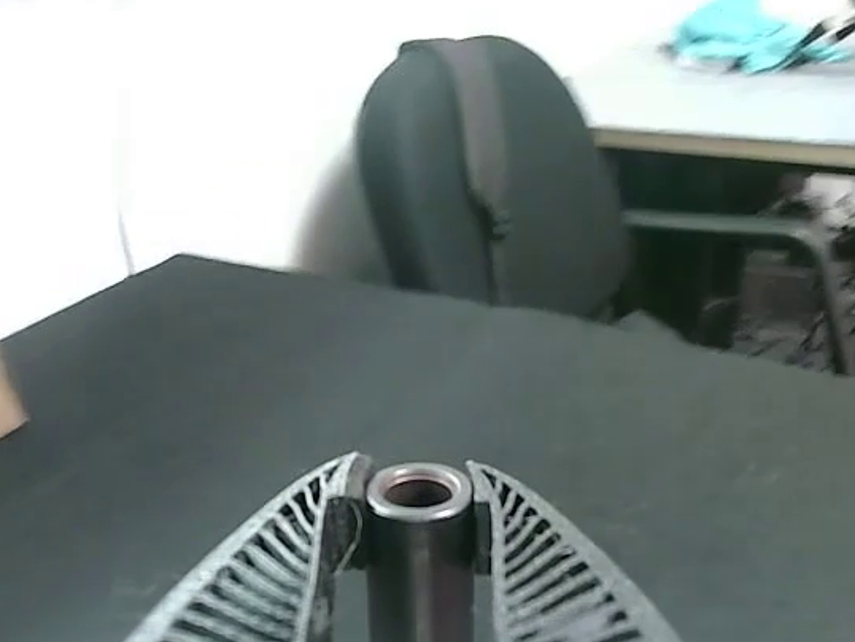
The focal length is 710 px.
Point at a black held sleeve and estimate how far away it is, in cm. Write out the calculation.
Position in the image: (418, 590)
Endpoints: (367, 580), (474, 580)
Apparent span = 474 − 367 = 107 px
Real span ≈ 1.8 cm
Depth = focal length × real span ÷ apparent span = 710 × 1.8 ÷ 107 = 11.9 cm
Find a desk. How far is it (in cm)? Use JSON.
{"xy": [776, 119], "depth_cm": 101.3}
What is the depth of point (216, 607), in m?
0.091
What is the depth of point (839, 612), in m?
0.273
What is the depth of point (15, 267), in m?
0.509
